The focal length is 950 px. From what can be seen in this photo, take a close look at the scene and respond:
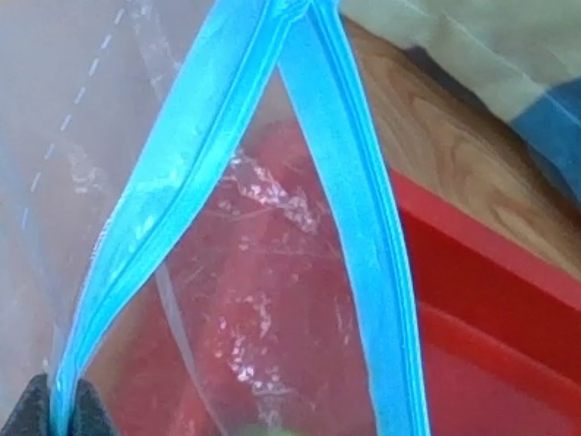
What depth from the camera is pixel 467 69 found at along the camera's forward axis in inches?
19.89

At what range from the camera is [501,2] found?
0.471 m

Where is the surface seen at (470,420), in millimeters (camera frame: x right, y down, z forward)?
(96, 113, 556)

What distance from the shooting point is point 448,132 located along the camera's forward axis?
556 millimetres

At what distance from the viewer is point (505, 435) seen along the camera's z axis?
0.573 m

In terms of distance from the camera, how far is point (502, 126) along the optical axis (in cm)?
58.4

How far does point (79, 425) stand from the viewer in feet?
0.391

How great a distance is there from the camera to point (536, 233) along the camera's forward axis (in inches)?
23.57

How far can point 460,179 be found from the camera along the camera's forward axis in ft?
1.843

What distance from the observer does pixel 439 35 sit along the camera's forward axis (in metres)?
0.488

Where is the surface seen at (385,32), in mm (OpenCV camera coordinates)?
(41, -86, 475)
